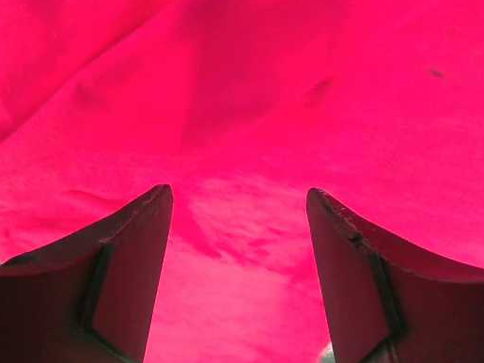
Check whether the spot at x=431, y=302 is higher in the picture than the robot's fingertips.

no

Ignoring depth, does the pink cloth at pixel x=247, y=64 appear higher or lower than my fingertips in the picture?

higher

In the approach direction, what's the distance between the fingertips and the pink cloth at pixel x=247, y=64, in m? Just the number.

0.045

